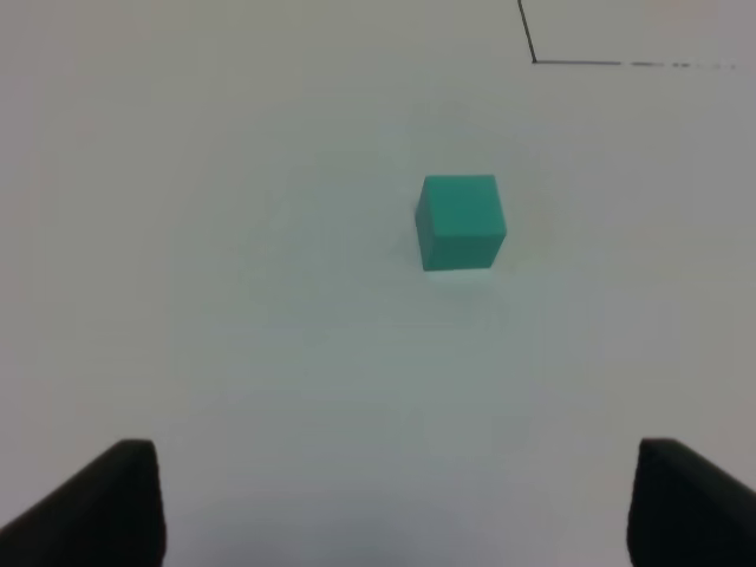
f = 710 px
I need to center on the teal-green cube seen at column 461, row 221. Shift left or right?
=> right
